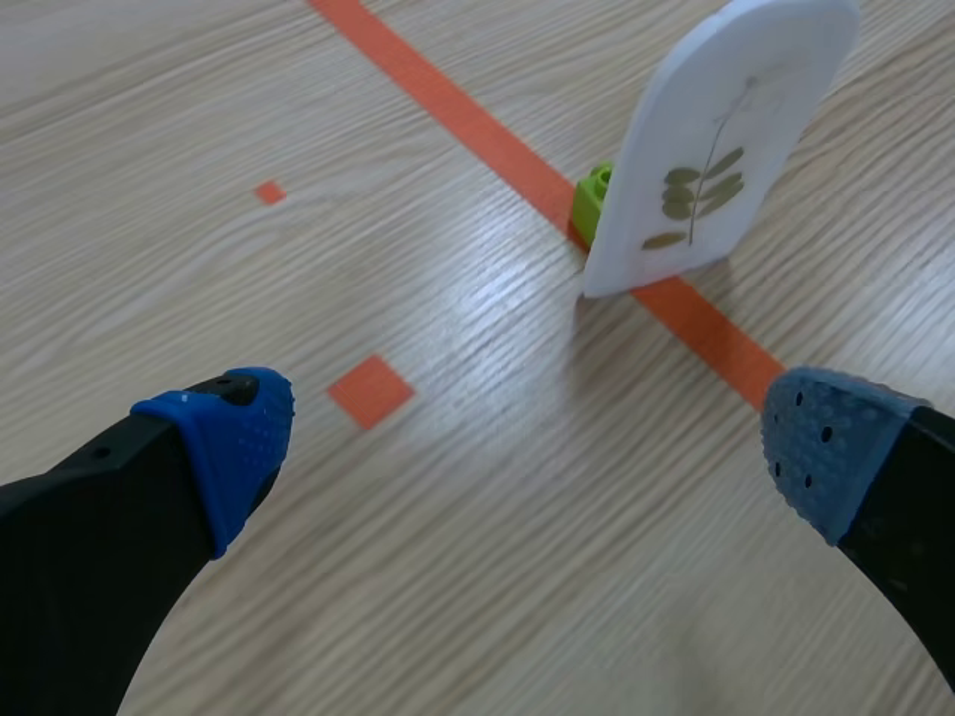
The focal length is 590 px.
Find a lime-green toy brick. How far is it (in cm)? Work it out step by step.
Pixel: (591, 190)
Edge pixels: (579, 235), (597, 165)
Span in pixels = √((597 − 579)² + (235 − 165)²) = 72 px
True span ≈ 2.4 cm
Depth = focal length × true span / span in pixels = 590 × 2.4 / 72 = 19.7 cm
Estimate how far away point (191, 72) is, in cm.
24.0
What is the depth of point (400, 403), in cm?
17.9
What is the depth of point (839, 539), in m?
0.092
